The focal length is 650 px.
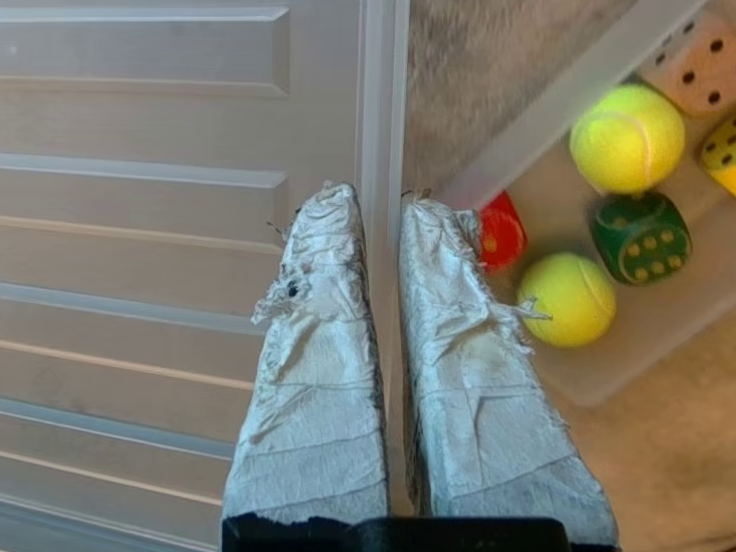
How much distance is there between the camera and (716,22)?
1.192 ft

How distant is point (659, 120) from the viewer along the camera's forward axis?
0.378 meters

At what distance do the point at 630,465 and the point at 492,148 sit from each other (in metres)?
0.347

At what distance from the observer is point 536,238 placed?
47.8 cm

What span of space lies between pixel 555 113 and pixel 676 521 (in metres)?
0.465

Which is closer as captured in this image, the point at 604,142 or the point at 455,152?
the point at 604,142

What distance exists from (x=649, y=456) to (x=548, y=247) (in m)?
0.253

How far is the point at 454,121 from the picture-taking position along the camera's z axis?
432mm

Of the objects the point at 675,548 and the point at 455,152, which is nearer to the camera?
the point at 455,152

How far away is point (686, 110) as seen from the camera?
38.4cm

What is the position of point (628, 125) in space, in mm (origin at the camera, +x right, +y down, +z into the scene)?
(149, -87, 378)

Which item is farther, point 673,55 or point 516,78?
point 516,78

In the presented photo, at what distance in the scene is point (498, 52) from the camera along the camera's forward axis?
41.1 centimetres

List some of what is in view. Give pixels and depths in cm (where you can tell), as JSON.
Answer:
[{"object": "flat ribbed clear plastic lid", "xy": [32, 238]}, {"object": "red die", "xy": [504, 233], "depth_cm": 41.6}]

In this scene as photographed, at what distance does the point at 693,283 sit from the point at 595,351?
7.9 cm

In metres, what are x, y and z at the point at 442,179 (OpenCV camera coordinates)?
(0.051, -0.067, 0.452)

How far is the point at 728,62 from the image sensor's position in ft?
1.212

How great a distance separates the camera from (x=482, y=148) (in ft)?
1.451
